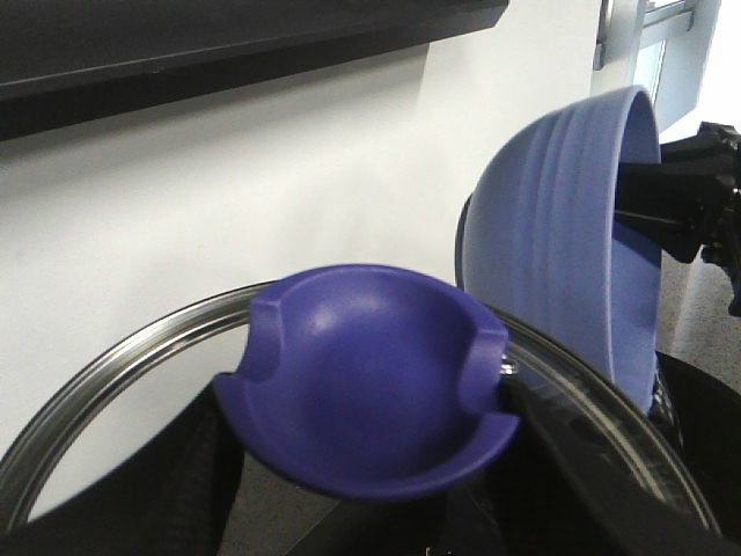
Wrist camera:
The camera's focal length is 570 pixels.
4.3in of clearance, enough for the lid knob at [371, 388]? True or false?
true

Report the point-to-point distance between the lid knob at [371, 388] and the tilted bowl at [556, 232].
5.0in

